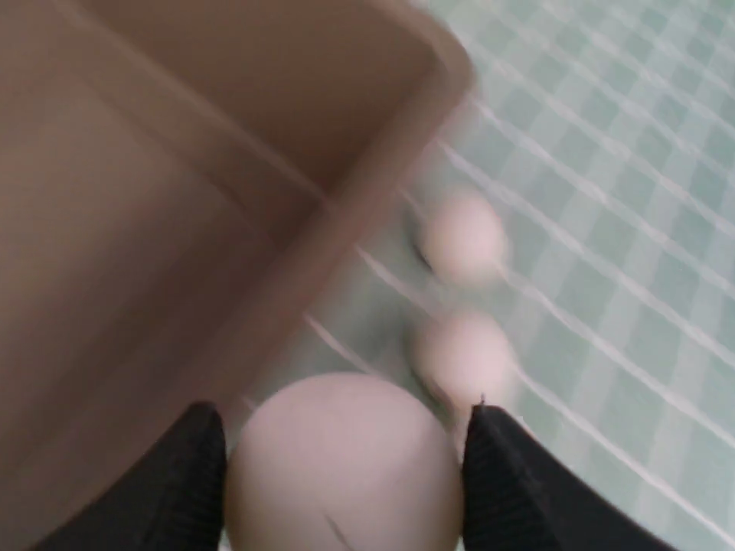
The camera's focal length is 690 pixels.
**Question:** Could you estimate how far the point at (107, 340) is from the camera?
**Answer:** 255 millimetres

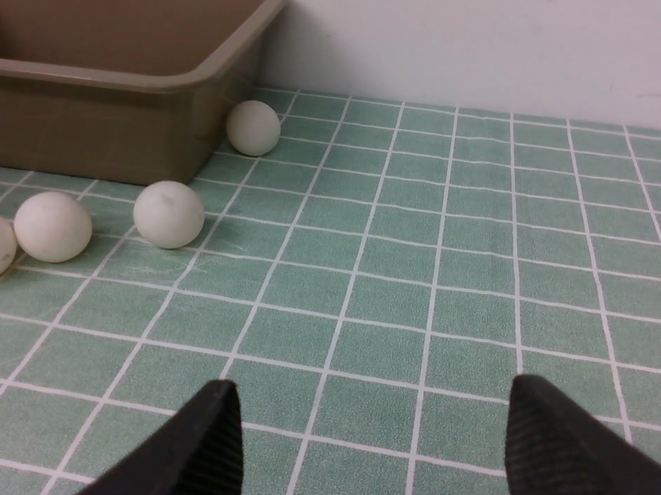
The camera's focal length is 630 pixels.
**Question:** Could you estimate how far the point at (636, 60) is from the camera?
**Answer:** 505 millimetres

